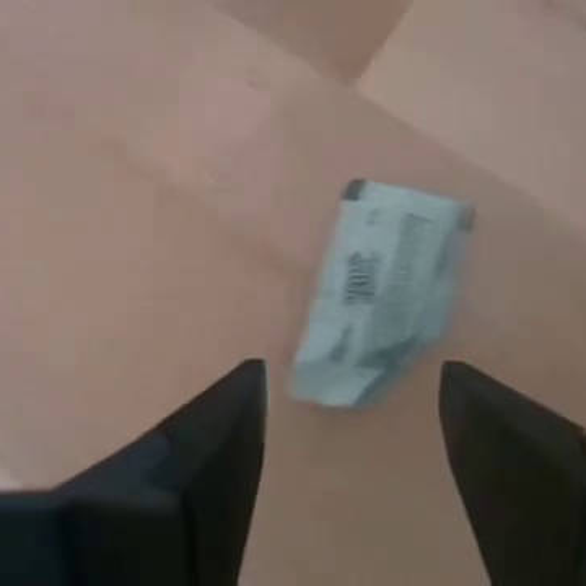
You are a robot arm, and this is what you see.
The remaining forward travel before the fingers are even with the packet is 1.3 inches.
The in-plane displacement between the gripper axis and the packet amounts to 0.3 inches to the right and 0.3 inches up.
